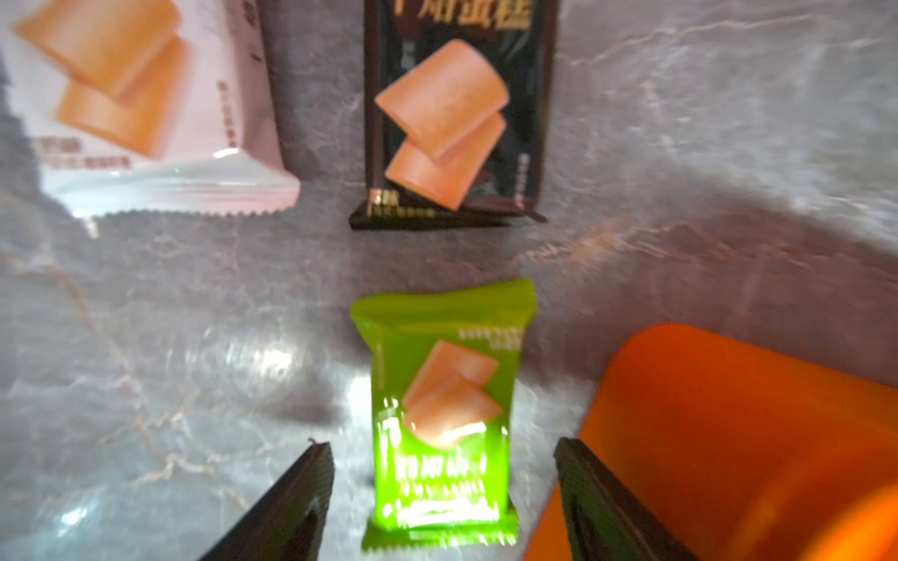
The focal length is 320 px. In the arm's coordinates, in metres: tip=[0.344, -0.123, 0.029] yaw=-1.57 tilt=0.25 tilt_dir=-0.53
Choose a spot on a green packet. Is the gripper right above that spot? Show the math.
Green packet: at (442, 389)
Going straight down, the gripper lands at: (445, 447)
Offset right in the image ≈ -0.001 m
Offset up in the image ≈ 0.019 m
Image right, in the arm's axes = (cos(yaw), sin(yaw)) = (cos(-1.57), sin(-1.57)) = (0.001, -1.000)
Image up, in the arm's axes = (-sin(yaw), cos(yaw)) = (1.000, 0.001)
Move = offset right × image right + offset up × image up = -0.001 × (0.001, -1.000) + 0.019 × (1.000, 0.001) = (0.019, 0.001) m
Target = tip + move = (0.344, -0.123) + (0.019, 0.001) = (0.363, -0.122) m
Distance to move = √(0.019² + 0.001²) = 0.019 m
Lined up (within 0.02 m)? 0.019 < 0.02, so yes
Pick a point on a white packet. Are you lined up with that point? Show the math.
White packet: at (146, 106)
Going straight down, the gripper lands at: (445, 447)
Offset right in the image ≈ -0.063 m
Offset up in the image ≈ 0.089 m
Image right, in the arm's axes = (cos(yaw), sin(yaw)) = (cos(-1.57), sin(-1.57)) = (0.001, -1.000)
Image up, in the arm's axes = (-sin(yaw), cos(yaw)) = (1.000, 0.001)
Move = offset right × image right + offset up × image up = -0.063 × (0.001, -1.000) + 0.089 × (1.000, 0.001) = (0.089, 0.063) m
Target = tip + move = (0.344, -0.123) + (0.089, 0.063) = (0.433, -0.060) m
Distance to move = √(0.089² + 0.063²) = 0.109 m
Lined up (within 0.02 m)? 0.109 ≥ 0.02, so no
